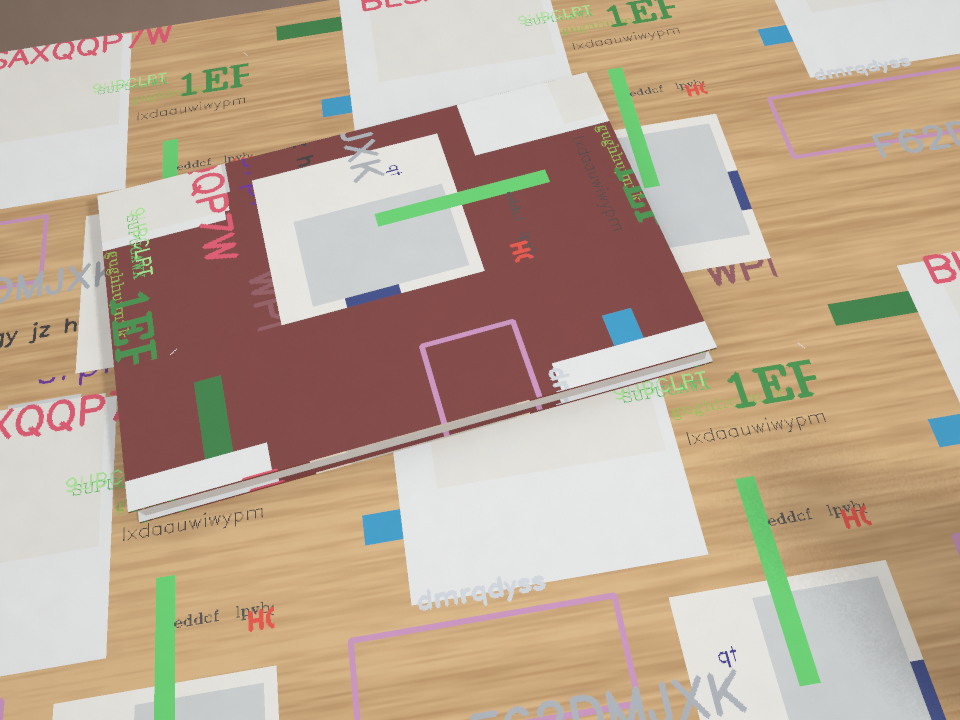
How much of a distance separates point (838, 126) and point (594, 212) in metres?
0.097

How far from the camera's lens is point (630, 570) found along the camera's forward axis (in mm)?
262

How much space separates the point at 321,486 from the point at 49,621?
0.082m

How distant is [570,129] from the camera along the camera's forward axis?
330 millimetres

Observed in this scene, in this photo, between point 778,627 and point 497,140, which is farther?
point 497,140

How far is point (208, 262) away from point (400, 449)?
0.092 metres

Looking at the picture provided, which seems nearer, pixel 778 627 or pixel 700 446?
pixel 778 627

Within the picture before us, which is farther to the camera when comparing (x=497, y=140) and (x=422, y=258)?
(x=497, y=140)

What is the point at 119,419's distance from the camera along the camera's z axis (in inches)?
11.22

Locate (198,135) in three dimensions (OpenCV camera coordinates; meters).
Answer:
(-0.104, -0.083, 0.353)

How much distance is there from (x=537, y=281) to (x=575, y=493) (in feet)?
0.225

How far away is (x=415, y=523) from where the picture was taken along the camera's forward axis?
273 mm

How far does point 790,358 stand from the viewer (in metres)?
0.291

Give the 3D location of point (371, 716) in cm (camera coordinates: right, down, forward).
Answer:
(-2.8, 9.2, 24.8)

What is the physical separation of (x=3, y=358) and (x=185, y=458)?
81mm

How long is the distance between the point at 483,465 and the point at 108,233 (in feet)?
0.494

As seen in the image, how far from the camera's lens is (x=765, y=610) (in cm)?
25.4

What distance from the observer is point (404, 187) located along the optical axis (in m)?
0.322

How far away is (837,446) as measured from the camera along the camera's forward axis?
0.906 ft

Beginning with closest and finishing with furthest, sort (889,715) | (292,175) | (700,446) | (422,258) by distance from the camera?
(889,715) < (700,446) < (422,258) < (292,175)

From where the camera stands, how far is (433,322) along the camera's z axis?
0.967ft

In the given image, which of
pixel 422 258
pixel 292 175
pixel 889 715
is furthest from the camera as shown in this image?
pixel 292 175

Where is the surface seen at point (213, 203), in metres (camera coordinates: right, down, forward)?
(-0.090, -0.053, 0.324)
